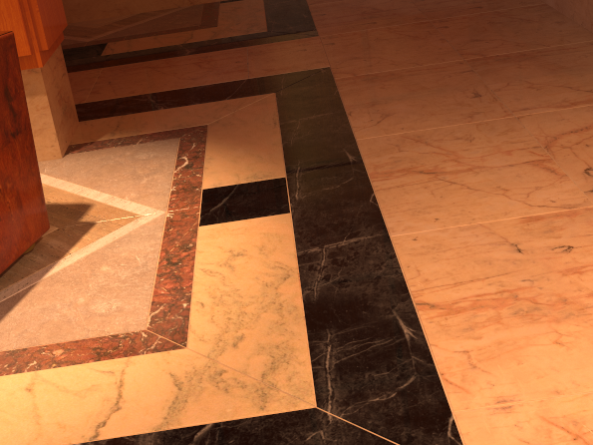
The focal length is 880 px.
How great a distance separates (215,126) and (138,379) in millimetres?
1406

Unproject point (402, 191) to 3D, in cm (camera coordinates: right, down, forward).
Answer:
(28, -8, 236)

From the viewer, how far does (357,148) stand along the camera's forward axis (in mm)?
2668

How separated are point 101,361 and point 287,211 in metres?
0.70

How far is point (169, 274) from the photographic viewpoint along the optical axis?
2.12m

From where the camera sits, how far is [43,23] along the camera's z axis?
9.02ft

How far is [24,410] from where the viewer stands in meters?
1.72

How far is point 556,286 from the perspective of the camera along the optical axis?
6.07ft

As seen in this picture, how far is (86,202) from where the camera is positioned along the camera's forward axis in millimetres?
2578

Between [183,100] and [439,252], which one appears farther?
[183,100]

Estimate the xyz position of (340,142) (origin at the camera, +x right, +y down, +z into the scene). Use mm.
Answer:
(136, -249, 2731)

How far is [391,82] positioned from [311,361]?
5.51ft

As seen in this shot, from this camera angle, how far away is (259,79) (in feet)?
11.3

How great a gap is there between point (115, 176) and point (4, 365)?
38.0 inches

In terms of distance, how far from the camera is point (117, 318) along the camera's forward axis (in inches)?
77.7

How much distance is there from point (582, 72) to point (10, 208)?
194cm

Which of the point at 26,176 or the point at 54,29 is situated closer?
the point at 26,176

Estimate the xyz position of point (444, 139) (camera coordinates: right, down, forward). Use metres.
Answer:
(0.45, -0.25, 2.64)

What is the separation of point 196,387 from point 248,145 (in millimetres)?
1234

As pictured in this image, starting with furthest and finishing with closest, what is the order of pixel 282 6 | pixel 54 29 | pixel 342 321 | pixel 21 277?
pixel 282 6
pixel 54 29
pixel 21 277
pixel 342 321

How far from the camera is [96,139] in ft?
10.0

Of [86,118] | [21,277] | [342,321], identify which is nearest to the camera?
[342,321]

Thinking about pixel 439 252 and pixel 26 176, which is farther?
pixel 26 176
